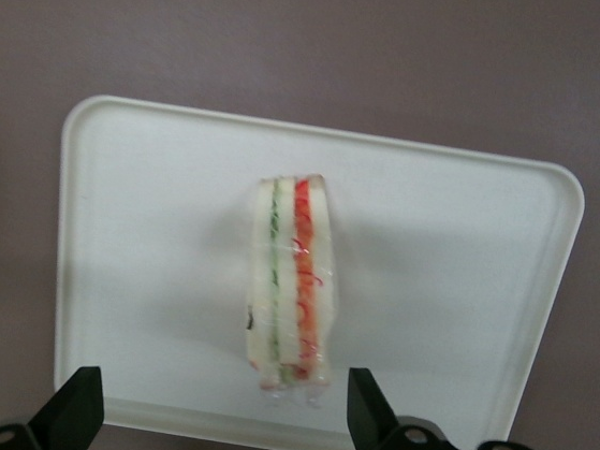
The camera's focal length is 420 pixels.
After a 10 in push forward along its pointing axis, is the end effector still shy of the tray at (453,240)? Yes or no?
no
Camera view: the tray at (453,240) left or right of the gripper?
right
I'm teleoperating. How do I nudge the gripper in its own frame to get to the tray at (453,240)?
6.3 in right; 1.0 in up; 6.3 in forward
